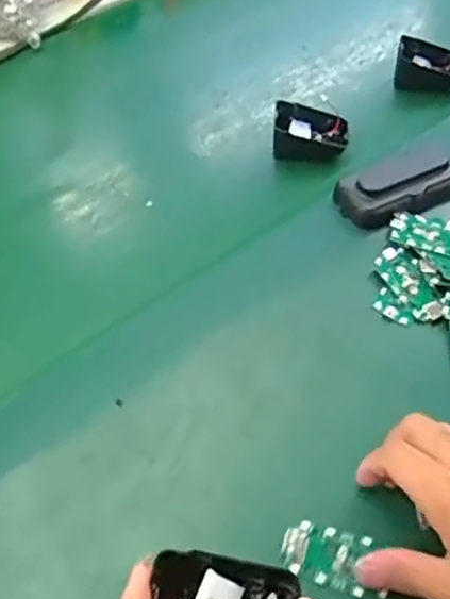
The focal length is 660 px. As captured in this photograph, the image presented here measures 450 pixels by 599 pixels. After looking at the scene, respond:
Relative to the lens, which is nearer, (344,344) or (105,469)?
(105,469)

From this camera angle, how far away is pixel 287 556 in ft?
1.294

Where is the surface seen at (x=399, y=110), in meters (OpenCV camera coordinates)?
(0.173, -0.187, 0.640)

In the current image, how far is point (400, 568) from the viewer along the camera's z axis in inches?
14.31

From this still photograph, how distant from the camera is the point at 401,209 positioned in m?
0.540

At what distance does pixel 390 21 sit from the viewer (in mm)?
728

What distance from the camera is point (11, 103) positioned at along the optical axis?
0.733 meters

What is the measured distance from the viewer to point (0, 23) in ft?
2.386

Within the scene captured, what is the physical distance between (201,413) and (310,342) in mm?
95

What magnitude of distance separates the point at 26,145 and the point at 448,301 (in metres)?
0.491

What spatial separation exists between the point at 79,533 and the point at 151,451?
2.54 inches

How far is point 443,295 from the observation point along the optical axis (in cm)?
48.9

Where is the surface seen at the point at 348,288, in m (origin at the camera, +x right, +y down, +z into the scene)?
(0.094, -0.008, 0.504)

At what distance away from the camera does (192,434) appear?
44.7cm

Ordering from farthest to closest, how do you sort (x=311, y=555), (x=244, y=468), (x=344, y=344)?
(x=344, y=344) > (x=244, y=468) > (x=311, y=555)

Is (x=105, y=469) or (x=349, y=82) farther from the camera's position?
(x=349, y=82)

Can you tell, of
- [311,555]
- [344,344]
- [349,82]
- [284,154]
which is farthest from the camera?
[349,82]

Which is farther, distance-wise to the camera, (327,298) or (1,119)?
(1,119)

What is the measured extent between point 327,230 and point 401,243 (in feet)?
0.206

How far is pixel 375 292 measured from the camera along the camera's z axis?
19.60 inches

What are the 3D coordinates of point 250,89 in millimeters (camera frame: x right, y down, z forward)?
(26, -216, 669)

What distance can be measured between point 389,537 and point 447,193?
0.935 ft

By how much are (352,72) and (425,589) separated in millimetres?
506
